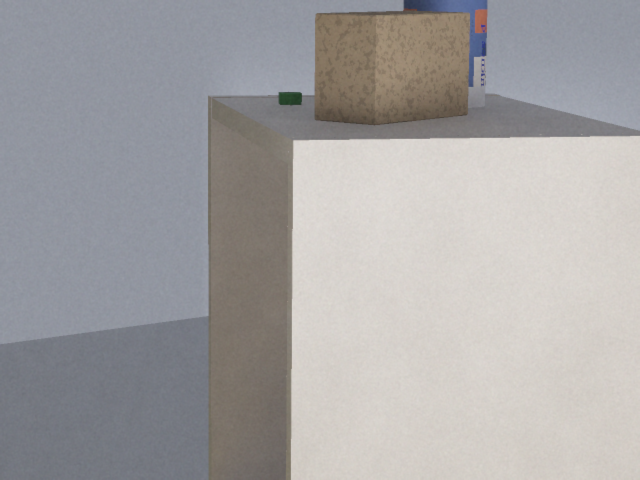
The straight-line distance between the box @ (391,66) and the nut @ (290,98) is 15.6 centimetres.
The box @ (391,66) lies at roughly 111.9 centimetres from the camera.
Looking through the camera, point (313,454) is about 104.4 centimetres away.
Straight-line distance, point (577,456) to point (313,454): 16.9 centimetres.
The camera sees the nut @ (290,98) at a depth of 125.9 centimetres.
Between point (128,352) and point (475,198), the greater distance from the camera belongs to point (128,352).
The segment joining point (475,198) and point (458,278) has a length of 4.9 centimetres.
